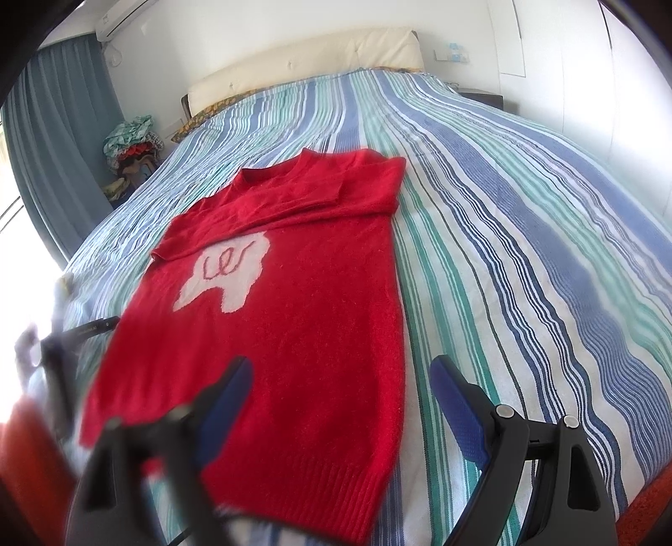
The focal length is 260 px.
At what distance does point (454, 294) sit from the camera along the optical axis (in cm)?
18.7

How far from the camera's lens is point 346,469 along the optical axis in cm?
11.6

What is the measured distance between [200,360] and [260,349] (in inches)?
2.30

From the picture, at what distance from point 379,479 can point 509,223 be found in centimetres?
26.3

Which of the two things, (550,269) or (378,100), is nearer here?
(550,269)

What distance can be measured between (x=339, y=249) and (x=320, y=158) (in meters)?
0.25

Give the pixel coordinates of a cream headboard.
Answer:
(303, 63)

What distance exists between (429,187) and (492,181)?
0.10m

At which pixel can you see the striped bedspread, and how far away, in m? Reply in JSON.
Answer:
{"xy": [525, 252], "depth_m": 0.196}

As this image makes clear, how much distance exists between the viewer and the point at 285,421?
14.3cm

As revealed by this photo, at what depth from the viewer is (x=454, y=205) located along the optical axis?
0.27m

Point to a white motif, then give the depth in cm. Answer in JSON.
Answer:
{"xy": [229, 269], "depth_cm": 26.6}

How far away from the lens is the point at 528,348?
13.9 centimetres

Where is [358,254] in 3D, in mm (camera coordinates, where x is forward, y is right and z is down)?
(234, 18, -30)

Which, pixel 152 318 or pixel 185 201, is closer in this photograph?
pixel 152 318

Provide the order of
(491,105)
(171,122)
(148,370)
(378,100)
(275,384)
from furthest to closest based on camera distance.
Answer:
(171,122) → (491,105) → (378,100) → (148,370) → (275,384)

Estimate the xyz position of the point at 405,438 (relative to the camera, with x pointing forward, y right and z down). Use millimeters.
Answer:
(125, 37, 85)

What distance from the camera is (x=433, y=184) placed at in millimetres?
320

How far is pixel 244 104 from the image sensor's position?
1235 mm

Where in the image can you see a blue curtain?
[55,126]

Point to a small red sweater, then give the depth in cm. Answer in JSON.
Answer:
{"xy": [303, 311], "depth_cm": 20.2}

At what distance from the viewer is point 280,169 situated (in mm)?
436
